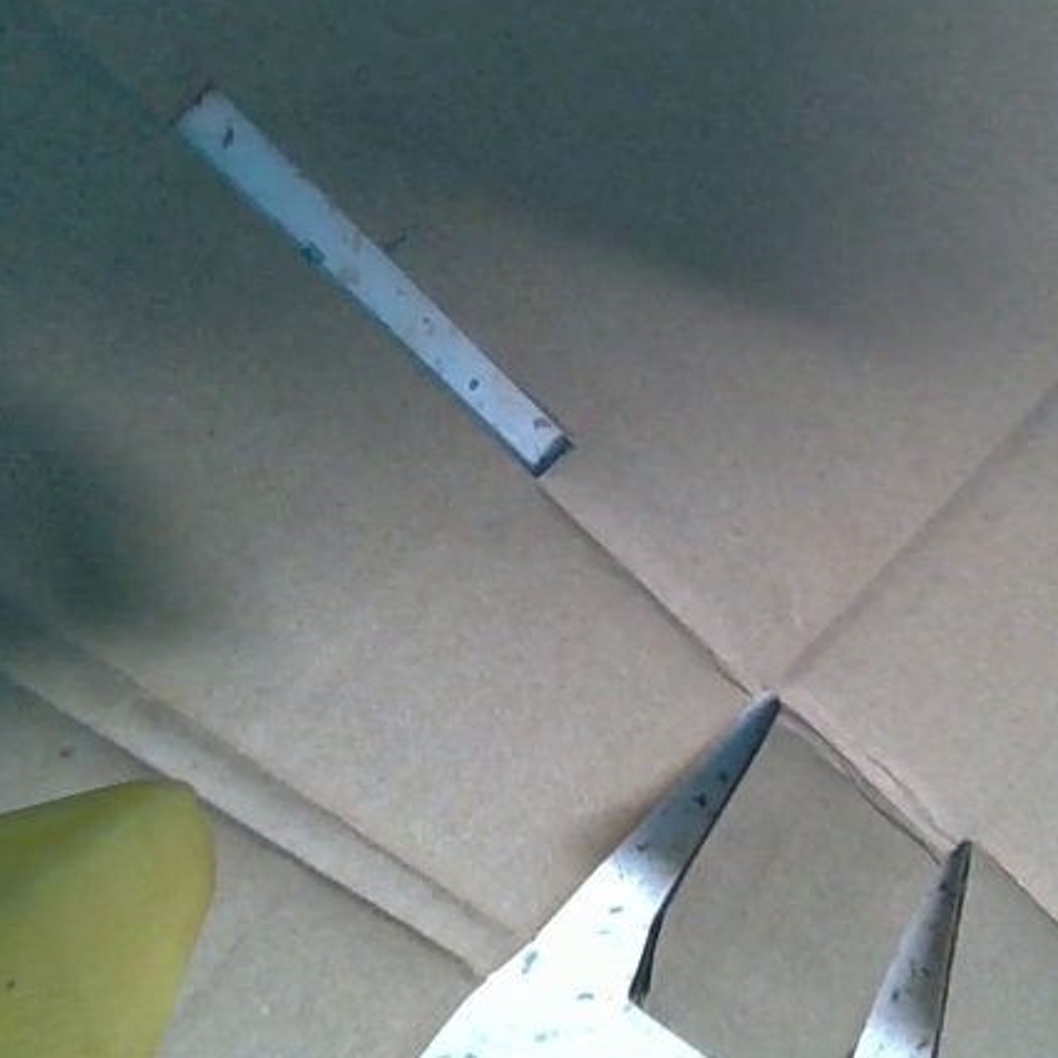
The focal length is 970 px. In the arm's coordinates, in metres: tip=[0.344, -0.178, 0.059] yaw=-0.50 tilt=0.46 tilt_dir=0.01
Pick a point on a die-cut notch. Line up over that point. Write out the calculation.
Die-cut notch: pixel (599, 994)
Going straight down, the gripper lands at: (552, 654)
Offset right in the picture ~ 0.005 m
Offset up in the picture ~ -0.060 m
Picture right, in the arm's axes = (cos(yaw), sin(yaw)) = (cos(-0.50), sin(-0.50)) = (0.878, -0.479)
Picture up, in the arm's axes = (-sin(yaw), cos(yaw)) = (0.479, 0.878)
Move = offset right * picture right + offset up * picture up = 0.005 * (0.878, -0.479) + (-0.060) * (0.479, 0.878) = (-0.024, -0.055) m
New position = tip + move = (0.344, -0.178) + (-0.024, -0.055) = (0.320, -0.233) m
Length of the move = sqrt((-0.024)**2 + (-0.055)**2) = 0.060 m
Already lined up (within 0.02 m)? 0.060 >= 0.02, so no
